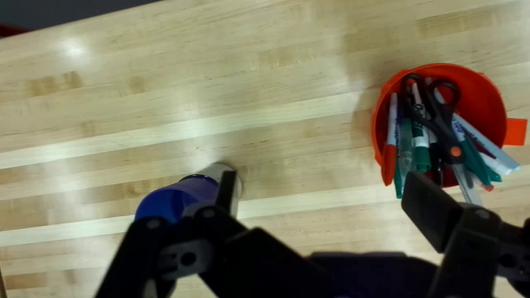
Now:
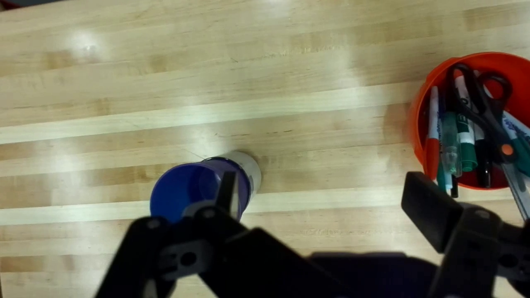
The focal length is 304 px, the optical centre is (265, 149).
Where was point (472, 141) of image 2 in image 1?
[426, 145]
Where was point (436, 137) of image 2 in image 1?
[393, 143]
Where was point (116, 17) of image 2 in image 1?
[93, 43]
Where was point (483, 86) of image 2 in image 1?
[435, 93]
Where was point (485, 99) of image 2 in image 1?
[435, 106]
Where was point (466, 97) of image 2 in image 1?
[421, 103]
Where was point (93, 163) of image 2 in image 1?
[84, 182]
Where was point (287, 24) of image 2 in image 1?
[255, 41]
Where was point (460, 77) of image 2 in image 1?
[414, 84]
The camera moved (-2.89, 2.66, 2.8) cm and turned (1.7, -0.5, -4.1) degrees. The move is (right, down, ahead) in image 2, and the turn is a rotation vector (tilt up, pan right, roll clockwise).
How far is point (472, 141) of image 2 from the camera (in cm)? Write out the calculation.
Match in image 1: (426, 145)
Lens distortion: small
Without the rotation = (426, 145) rotated by (-1.7, 0.5, 4.1) degrees = (429, 166)
Parallax in x = 429 - 472 = -43 px
Pixels from centre = 429 - 265 = 164 px
Depth = (focal length · move right - pixels from centre · move ahead) / parallax = (304 · (-2.89) - 164 · 2.8) / (-43) = (-878.56 - 459.2) / (-43) = -1337.76 / (-43) = 31.1 cm
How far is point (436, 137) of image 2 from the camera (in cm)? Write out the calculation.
Match in image 1: (393, 143)
Lens distortion: small
Without the rotation = (393, 143) rotated by (-1.7, 0.5, 4.1) degrees = (396, 161)
Parallax in x = 396 - 436 = -40 px
Pixels from centre = 396 - 265 = 131 px
Depth = (focal length · move right - pixels from centre · move ahead) / parallax = (304 · (-2.89) - 131 · 2.8) / (-40) = (-878.56 - 366.8) / (-40) = -1245.36 / (-40) = 31.1 cm
